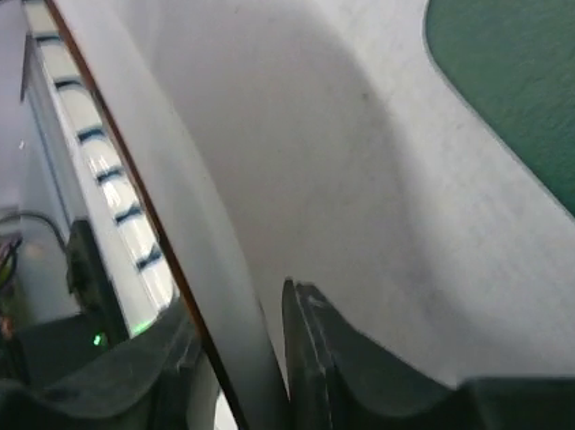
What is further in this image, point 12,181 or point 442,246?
point 12,181

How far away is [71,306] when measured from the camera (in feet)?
1.551

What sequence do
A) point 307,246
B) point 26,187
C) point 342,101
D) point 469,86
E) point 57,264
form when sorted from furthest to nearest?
1. point 26,187
2. point 57,264
3. point 307,246
4. point 342,101
5. point 469,86

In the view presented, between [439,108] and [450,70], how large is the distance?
0.42 inches

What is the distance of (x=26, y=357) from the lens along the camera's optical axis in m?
0.347

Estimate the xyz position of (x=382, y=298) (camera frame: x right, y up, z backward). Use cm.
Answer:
(2.7, -2.4, -15.7)

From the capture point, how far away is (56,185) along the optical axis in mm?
482

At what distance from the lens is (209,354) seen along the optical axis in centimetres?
10.3

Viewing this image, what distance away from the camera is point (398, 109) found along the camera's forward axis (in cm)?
14.2

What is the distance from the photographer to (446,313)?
0.455 feet

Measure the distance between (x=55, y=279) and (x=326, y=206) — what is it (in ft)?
1.441

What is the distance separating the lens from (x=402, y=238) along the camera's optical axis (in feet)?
0.484

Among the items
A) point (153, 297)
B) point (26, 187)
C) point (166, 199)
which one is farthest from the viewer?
point (26, 187)

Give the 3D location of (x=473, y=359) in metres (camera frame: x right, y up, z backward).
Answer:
(0.045, -0.035, -0.133)

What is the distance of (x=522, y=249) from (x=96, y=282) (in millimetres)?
334

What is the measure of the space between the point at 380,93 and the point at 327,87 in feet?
0.072

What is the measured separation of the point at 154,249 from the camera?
0.289 meters

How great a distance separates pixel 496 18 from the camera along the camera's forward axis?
4.46 inches

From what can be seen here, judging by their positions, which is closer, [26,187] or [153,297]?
[153,297]

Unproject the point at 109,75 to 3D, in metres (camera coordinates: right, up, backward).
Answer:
(-0.035, 0.027, -0.102)

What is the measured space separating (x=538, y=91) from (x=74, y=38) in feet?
0.301

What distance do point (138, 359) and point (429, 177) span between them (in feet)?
0.282

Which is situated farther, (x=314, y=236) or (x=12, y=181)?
(x=12, y=181)
